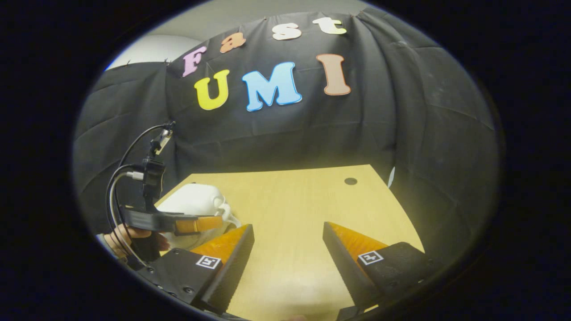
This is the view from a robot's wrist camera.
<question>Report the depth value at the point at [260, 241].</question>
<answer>It's roughly 34.2 cm from the lens.</answer>
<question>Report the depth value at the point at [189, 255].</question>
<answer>It's roughly 6.2 cm from the lens.</answer>
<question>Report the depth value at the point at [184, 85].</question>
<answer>It's roughly 74.8 cm from the lens.</answer>
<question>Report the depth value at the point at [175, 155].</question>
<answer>It's roughly 95.1 cm from the lens.</answer>
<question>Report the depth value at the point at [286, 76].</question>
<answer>It's roughly 65.3 cm from the lens.</answer>
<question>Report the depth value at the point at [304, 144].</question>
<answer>It's roughly 79.9 cm from the lens.</answer>
